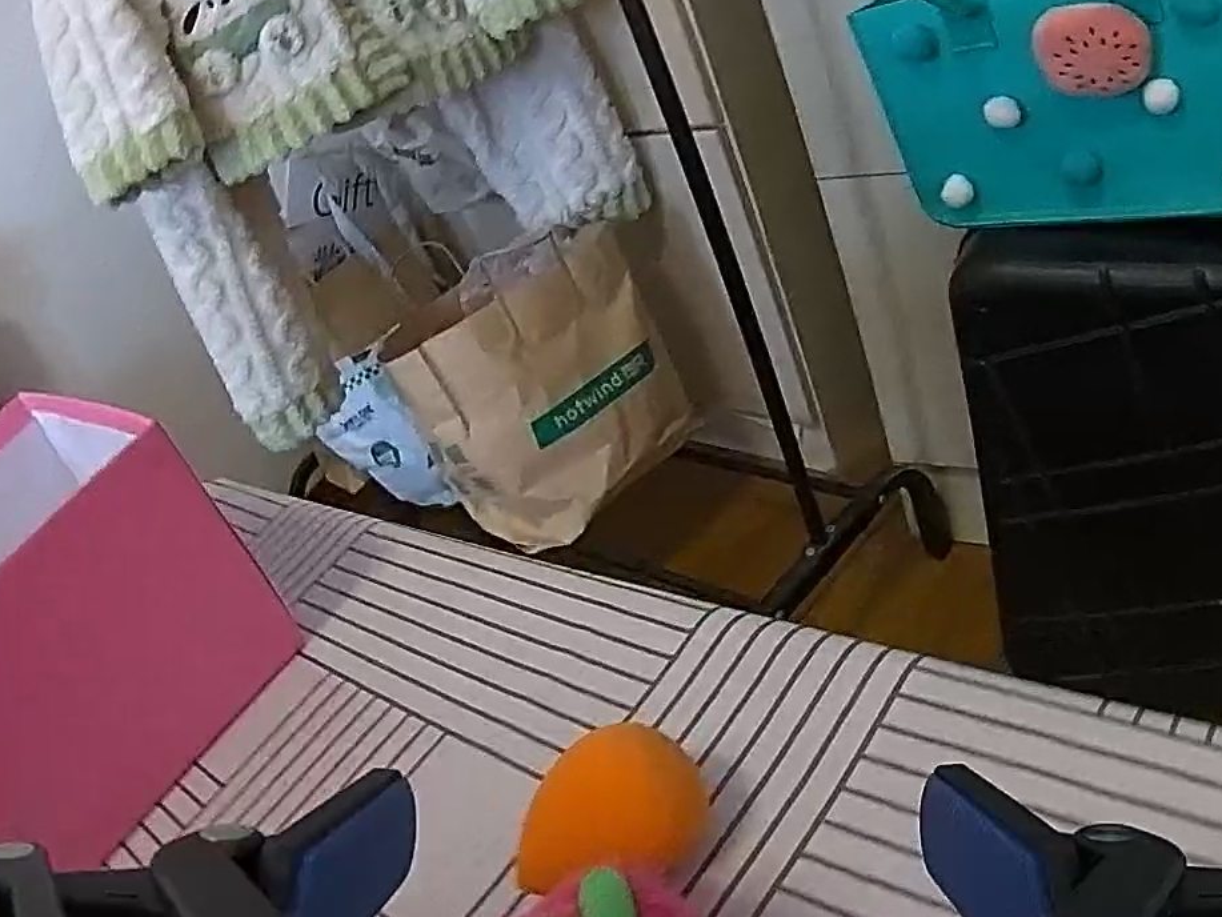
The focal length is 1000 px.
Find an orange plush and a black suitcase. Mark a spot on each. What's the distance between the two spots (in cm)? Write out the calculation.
Orange plush: at (617, 812), depth: about 22.4 cm
Black suitcase: at (1170, 465), depth: about 69.9 cm
Gap in the image plane: about 42.5 cm
Depth gap = 69.9 - 22.4 = 47.5 cm
Distance = sqrt(gap in the image plane^2 + depth gap^2) = sqrt(42.5^2 + 47.5^2) = 63.7 cm
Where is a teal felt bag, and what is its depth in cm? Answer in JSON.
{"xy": [1077, 79], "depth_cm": 57.0}
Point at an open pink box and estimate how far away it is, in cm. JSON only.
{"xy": [11, 625], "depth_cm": 27.3}
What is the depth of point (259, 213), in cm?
96.7
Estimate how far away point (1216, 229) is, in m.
0.613
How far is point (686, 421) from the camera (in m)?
1.289
